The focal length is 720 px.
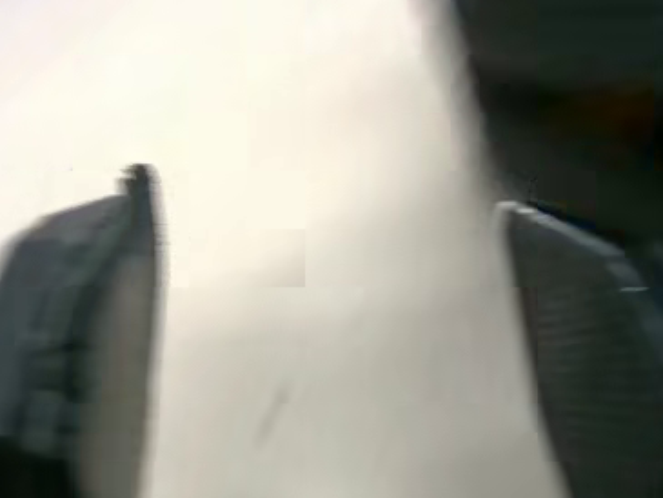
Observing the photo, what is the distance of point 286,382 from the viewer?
0.465 feet

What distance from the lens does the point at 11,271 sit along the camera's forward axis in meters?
0.068

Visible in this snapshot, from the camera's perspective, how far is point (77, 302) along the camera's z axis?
6.3 centimetres

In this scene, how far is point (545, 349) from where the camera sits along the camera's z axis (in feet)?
0.286

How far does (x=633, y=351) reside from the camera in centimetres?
6.6

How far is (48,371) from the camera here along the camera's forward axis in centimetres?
5.9

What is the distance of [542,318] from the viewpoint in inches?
3.49
